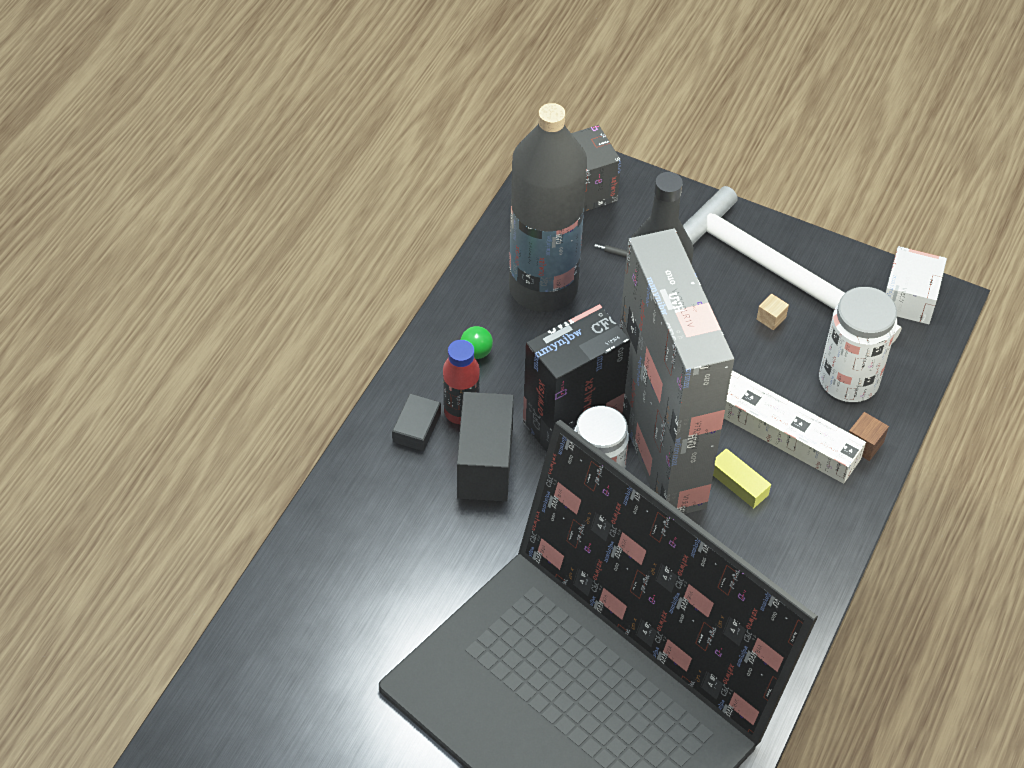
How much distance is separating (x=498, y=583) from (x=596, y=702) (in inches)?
7.18

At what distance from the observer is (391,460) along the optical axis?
2304 millimetres

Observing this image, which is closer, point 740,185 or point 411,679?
point 411,679

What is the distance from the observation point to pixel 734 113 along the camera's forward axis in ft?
11.808

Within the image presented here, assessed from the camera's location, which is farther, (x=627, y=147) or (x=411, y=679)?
(x=627, y=147)

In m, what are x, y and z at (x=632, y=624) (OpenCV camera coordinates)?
(0.132, 0.264, 2.135)

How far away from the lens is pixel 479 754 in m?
2.071

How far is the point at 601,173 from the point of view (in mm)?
2491

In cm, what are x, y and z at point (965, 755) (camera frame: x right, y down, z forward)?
(66.3, 54.3, 284.5)

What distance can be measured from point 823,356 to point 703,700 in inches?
18.87

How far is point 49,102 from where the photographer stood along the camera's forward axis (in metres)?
3.584

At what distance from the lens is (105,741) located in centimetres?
283.3

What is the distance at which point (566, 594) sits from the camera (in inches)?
86.13

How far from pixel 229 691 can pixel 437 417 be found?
42.3cm

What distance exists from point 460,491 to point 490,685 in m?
0.251

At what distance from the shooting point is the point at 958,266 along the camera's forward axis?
339.2cm

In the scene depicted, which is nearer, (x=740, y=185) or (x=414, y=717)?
(x=414, y=717)
